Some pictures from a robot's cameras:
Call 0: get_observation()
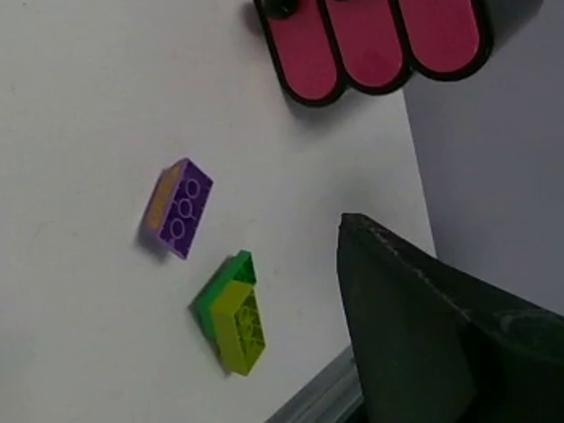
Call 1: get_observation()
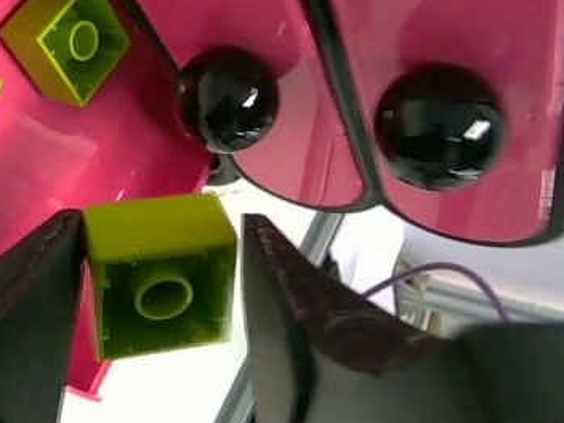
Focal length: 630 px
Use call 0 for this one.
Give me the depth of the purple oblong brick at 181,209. 0.426 meters
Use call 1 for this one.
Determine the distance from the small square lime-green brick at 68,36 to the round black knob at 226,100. 0.064 meters
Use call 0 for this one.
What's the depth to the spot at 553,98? 0.763 meters
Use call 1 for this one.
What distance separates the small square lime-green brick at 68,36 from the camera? 0.193 meters
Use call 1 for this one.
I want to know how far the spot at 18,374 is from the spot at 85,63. 0.141 meters
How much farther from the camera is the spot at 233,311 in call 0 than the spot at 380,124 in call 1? 0.292 meters
